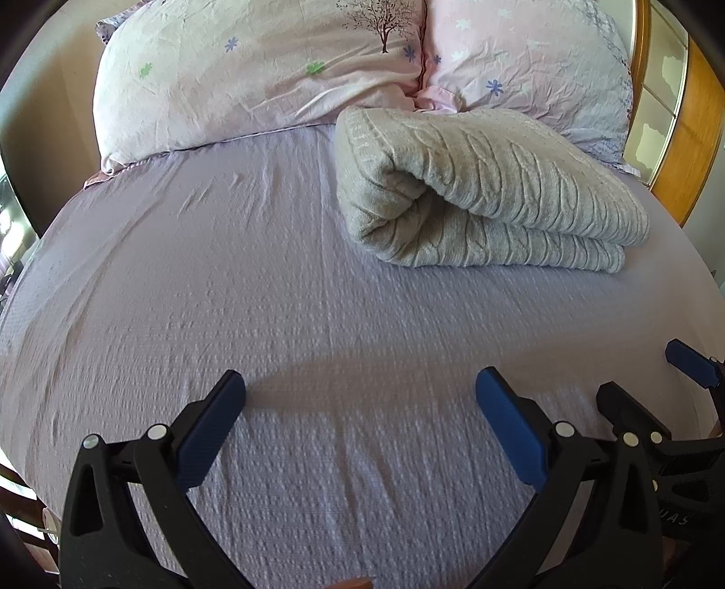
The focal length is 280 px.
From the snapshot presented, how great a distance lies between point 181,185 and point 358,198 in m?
0.227

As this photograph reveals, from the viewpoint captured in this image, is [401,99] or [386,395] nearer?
[386,395]

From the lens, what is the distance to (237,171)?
0.233m

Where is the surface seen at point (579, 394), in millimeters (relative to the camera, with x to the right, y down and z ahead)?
(112, 50, 103)

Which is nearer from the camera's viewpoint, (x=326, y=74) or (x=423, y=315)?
(x=423, y=315)

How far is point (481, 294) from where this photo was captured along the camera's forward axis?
14.3 cm

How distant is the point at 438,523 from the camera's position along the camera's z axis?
77mm

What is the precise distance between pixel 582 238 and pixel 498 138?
9.3 cm

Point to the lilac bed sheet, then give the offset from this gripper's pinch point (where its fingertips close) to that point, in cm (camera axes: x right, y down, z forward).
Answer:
[227, 295], offset (-7.4, -3.6, 1.3)

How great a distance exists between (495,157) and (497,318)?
3.32 inches

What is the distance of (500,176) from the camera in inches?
4.61

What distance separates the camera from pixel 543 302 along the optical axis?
0.139m

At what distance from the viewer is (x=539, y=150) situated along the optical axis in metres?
0.125

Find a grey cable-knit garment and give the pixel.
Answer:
(480, 190)

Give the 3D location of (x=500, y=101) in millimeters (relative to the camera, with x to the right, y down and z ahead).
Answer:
(200, -281, 291)

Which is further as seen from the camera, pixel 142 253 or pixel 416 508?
pixel 142 253

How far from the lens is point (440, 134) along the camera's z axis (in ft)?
0.389

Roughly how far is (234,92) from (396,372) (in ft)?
1.186

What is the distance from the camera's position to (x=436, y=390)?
0.112 metres
